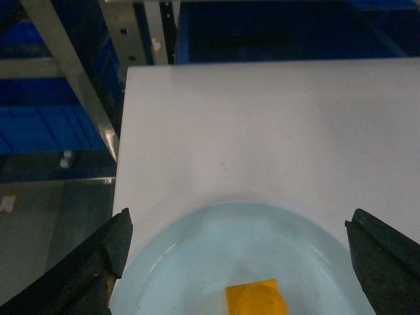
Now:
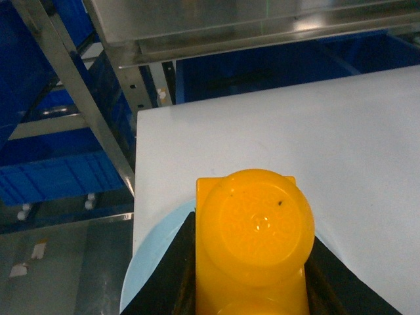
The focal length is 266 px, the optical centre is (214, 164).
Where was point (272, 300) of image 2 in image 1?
out of view
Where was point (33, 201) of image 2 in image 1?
[0, 151]
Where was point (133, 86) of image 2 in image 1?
[124, 32]
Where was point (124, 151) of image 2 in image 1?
[107, 109]
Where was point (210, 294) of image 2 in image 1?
moved
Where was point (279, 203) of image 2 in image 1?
out of view
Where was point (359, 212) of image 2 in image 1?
hidden
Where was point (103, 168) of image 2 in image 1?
[82, 124]
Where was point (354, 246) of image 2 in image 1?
hidden
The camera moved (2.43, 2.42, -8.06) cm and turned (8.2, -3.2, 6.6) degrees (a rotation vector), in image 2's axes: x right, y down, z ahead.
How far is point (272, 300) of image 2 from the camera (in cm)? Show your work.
Same point in image 1: out of view, so can't triangulate
Depth by eye: about 6.8 cm
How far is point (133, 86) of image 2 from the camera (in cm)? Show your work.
Same point in image 1: (124, 32)
Lens distortion: small
Without the rotation = (124, 32) rotated by (-8.2, 3.2, -6.6) degrees = (133, 88)
Shift in y = 88 - 86 = 2 px, too small to triangulate
Depth by eye: about 50.7 cm
